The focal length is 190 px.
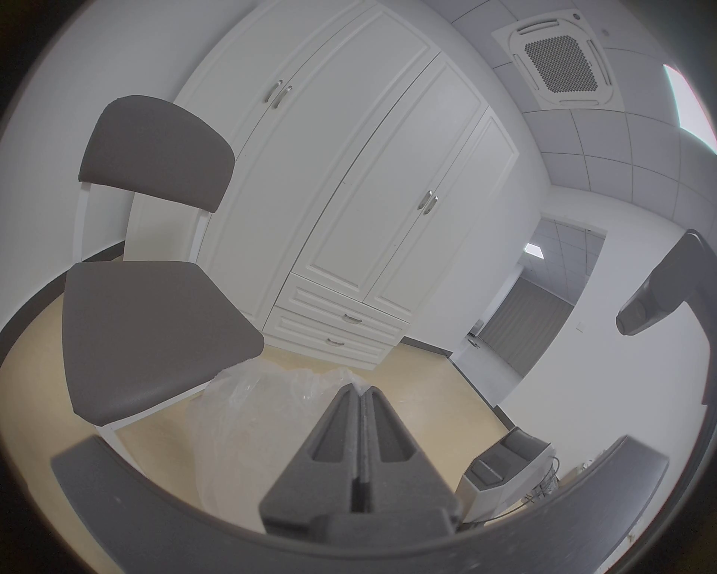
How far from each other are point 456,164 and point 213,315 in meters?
1.150

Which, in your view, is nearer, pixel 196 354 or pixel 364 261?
pixel 196 354

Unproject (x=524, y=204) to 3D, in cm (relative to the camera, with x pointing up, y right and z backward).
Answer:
(98.8, 196.0, -172.6)

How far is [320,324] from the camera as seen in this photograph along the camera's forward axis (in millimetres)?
995

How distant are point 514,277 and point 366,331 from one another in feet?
20.339

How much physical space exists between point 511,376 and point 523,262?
10.927 feet

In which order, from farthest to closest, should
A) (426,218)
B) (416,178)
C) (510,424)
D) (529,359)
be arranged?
(529,359) > (510,424) > (426,218) > (416,178)

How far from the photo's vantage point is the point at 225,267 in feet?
2.395

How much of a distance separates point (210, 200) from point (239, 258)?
13.58 inches

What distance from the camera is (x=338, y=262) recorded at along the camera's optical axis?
0.874 metres

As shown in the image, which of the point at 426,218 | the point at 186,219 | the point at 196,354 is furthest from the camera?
the point at 426,218

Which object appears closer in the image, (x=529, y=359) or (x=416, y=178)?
(x=416, y=178)

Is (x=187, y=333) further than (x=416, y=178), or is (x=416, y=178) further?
(x=416, y=178)

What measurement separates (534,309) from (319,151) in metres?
7.249

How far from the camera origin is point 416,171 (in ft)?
2.552

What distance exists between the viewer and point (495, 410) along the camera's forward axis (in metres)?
1.621

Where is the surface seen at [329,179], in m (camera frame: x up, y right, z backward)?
(0.430, -0.114, -0.703)

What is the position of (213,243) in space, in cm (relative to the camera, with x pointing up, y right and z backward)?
(18.3, -59.6, -67.1)

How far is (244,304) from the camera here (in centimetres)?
82.8

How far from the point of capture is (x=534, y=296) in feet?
15.926

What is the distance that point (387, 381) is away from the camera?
127.3 centimetres

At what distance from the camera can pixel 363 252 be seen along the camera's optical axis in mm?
887

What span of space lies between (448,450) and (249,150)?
5.918ft
